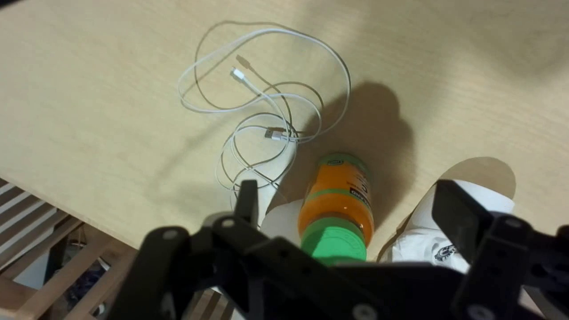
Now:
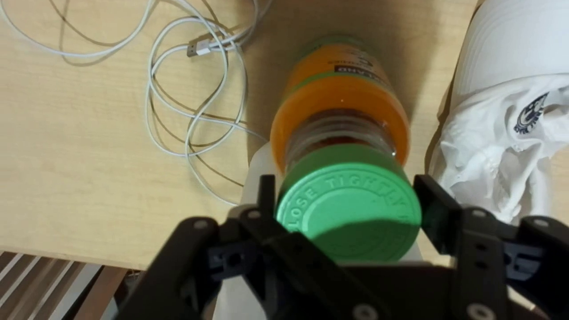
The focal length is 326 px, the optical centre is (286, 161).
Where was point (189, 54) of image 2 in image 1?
[266, 136]
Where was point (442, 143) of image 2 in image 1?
[394, 247]
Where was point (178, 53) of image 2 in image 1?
[258, 130]
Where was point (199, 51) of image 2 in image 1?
[273, 137]
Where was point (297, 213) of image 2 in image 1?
hidden
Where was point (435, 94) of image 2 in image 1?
[399, 216]
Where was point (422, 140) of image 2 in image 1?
[382, 239]
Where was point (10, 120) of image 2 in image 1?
[116, 117]
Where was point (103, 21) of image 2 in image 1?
[221, 93]
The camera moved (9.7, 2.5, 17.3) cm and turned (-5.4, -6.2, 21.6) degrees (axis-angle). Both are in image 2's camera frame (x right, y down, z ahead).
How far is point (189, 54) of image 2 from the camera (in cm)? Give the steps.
In image 1: (266, 136)
Lens distortion: small
Corrected for the turn = (266, 136) rotated by (5.4, 6.2, -21.6) degrees = (287, 108)
Parallax in x = 287 - 189 = 98 px
Pixels from centre = 287 - 286 = 1 px
Depth = (focal length * move right - pixels from centre * move ahead) / parallax = (326 * 9.7 - 1 * 17.3) / 98 = (3162.2 - 17.3) / 98 = 3144.9 / 98 = 32.1 cm
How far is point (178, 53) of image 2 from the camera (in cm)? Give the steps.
In image 1: (258, 130)
Lens distortion: small
Corrected for the turn = (258, 130) rotated by (5.4, 6.2, -21.6) degrees = (277, 106)
Parallax in x = 277 - 178 = 99 px
Pixels from centre = 277 - 286 = -9 px
Depth = (focal length * move right - pixels from centre * move ahead) / parallax = (326 * 9.7 - (-9) * 17.3) / 99 = (3162.2 - (-155.7)) / 99 = 3317.9 / 99 = 33.5 cm
